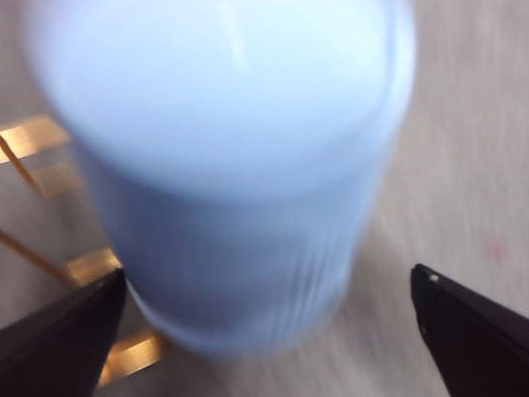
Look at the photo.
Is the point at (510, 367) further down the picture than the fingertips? yes
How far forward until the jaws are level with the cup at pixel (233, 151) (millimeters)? approximately 96 mm
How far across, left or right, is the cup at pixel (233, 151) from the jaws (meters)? 0.018 m to the left
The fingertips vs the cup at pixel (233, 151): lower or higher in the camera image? lower
